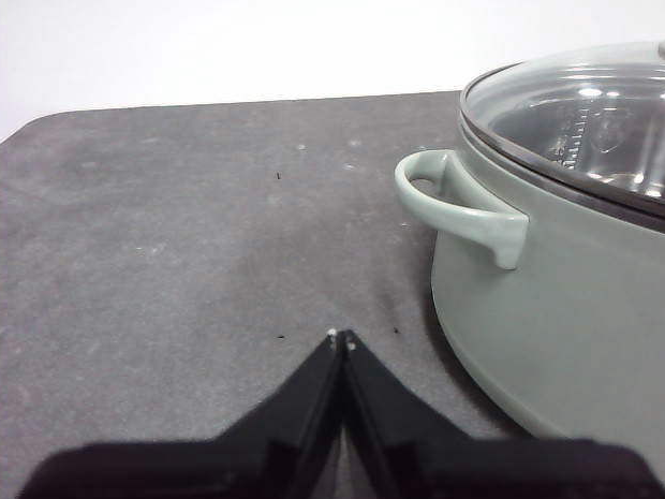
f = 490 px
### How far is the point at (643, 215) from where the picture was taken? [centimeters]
15.1cm

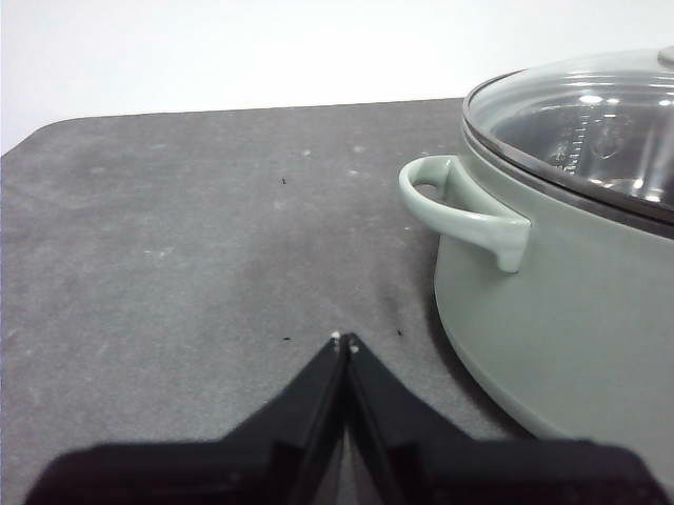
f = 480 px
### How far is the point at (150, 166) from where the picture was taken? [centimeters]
53.7cm

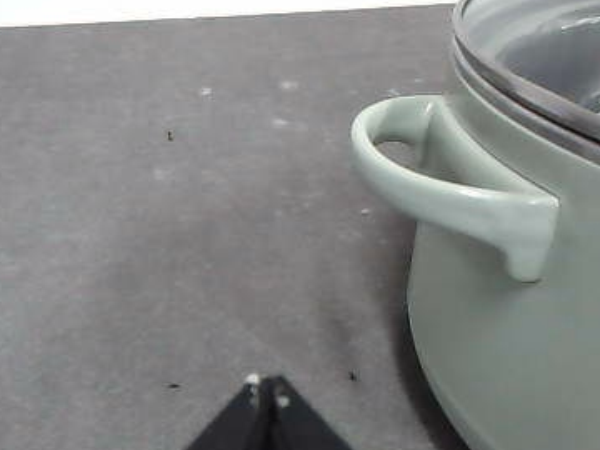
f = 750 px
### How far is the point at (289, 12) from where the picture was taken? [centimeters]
73.4cm

